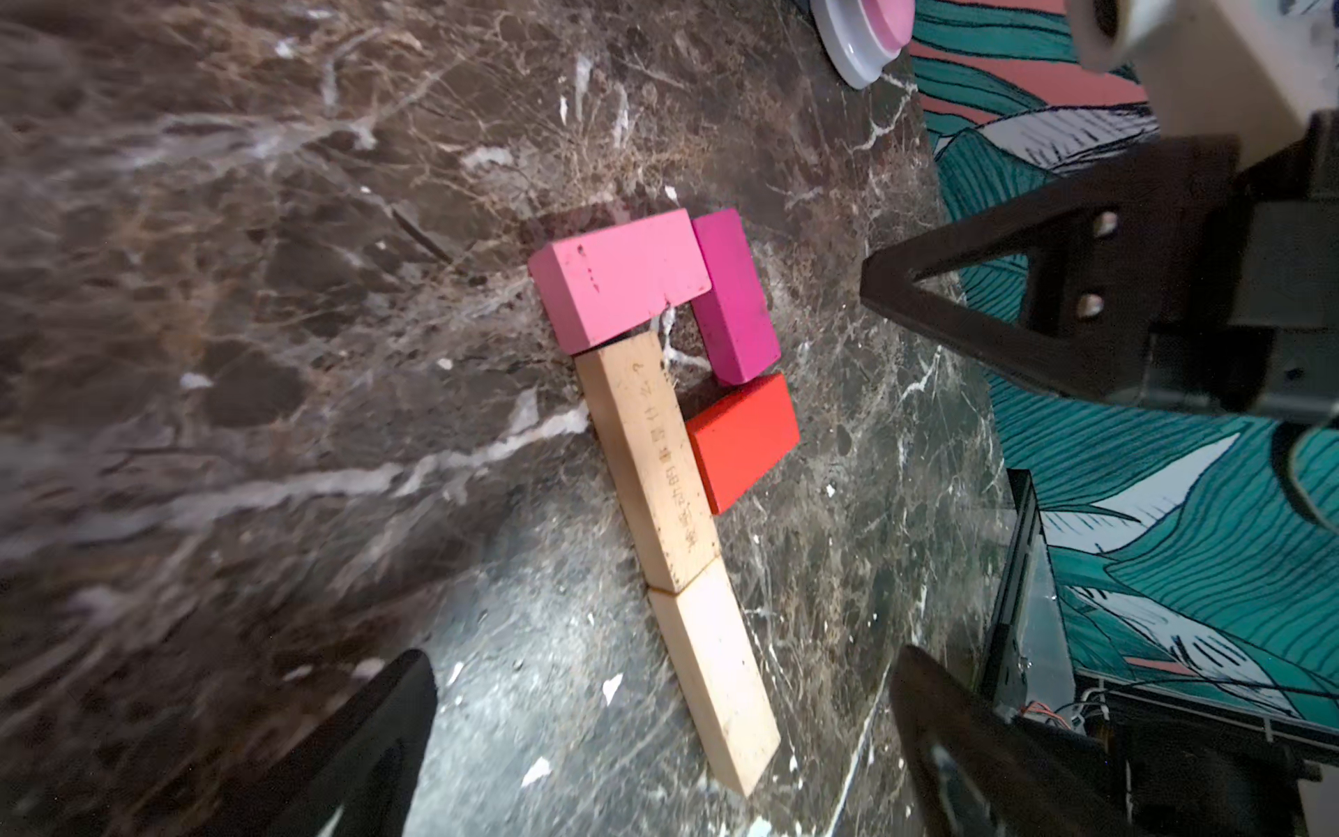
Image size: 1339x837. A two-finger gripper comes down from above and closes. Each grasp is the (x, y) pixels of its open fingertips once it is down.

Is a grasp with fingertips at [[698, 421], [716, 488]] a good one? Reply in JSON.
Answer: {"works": false, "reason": "too_narrow"}

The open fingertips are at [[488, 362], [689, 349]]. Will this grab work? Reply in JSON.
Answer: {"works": true}

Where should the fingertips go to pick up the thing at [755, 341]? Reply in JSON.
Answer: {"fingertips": [[672, 362], [738, 538]]}

